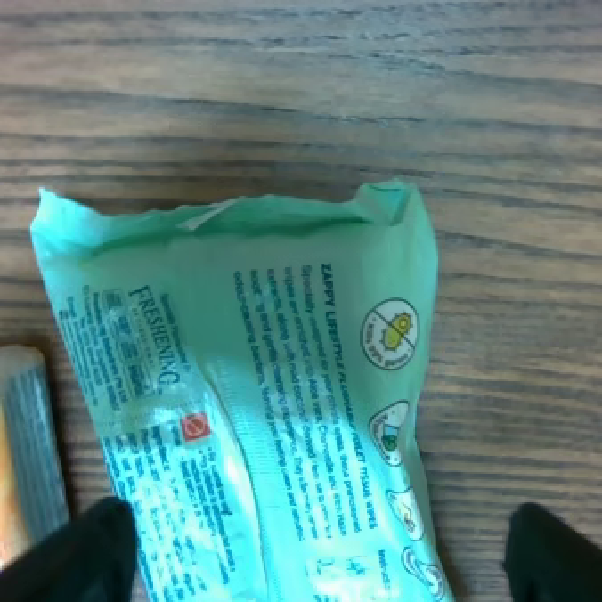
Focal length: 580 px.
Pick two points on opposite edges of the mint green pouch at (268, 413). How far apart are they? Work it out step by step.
True span ≈ 6.3 cm
Edge pixels: (95, 426), (416, 403)
Apparent span = sqrt((416 - 95)^2 + (426 - 403)^2) = 322 px
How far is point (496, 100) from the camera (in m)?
0.13
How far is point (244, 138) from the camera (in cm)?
12.6
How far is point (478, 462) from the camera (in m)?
0.14
